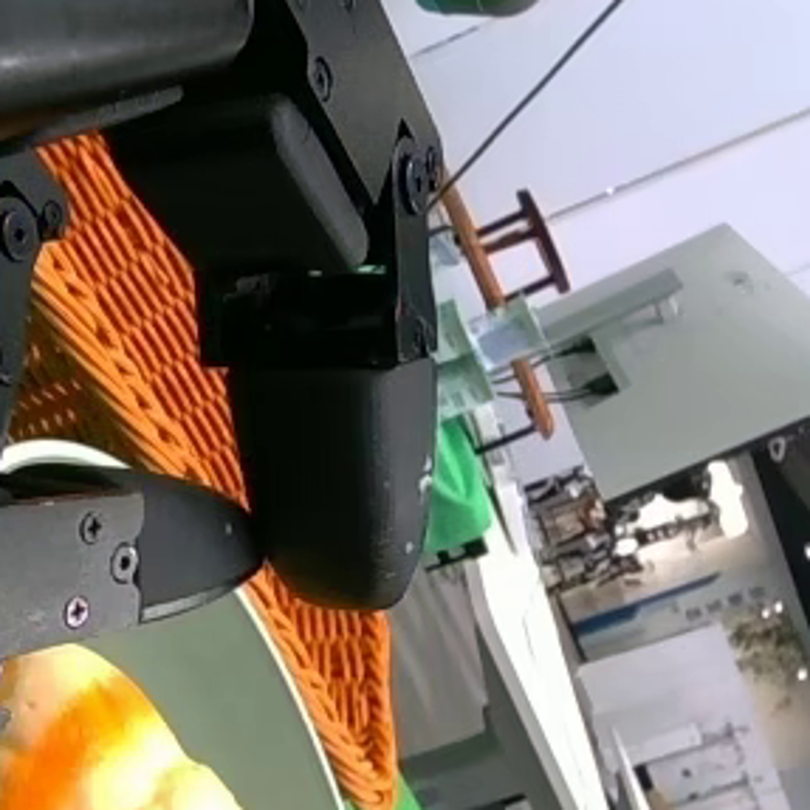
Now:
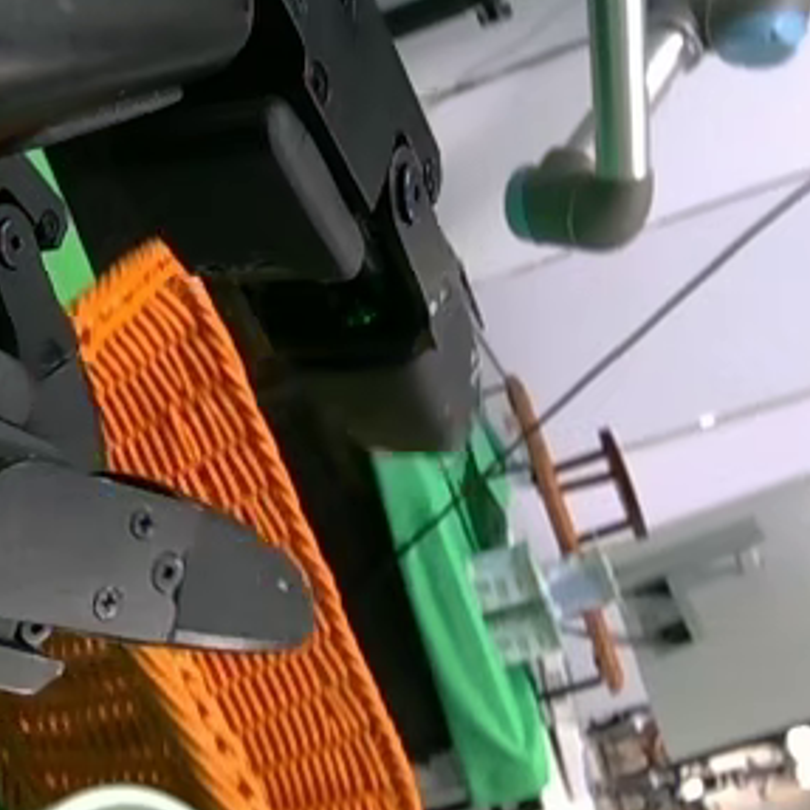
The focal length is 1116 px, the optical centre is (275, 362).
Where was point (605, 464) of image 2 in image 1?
[525, 224]
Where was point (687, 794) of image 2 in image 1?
[621, 551]
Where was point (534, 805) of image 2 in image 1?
[478, 547]
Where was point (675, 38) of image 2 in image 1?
out of view
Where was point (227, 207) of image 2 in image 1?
on the gripper
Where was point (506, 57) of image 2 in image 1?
out of view
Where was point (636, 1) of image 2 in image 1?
out of view
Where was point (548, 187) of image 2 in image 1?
out of view
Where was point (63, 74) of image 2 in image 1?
on the gripper
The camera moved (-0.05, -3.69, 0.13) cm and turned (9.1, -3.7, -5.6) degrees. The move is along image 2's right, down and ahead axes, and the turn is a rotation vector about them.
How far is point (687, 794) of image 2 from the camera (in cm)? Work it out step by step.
In image 1: (621, 551)
Lens distortion: small
With the camera's turn undone = (621, 551) rotated by (-9.1, 3.7, 5.6) degrees = (688, 786)
Disparity in y = 786 - 794 = -8 px, too small to triangulate
Depth ≈ 436.2 cm
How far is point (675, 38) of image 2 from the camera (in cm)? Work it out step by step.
In image 1: out of view, so can't triangulate
Depth ≈ 150.7 cm
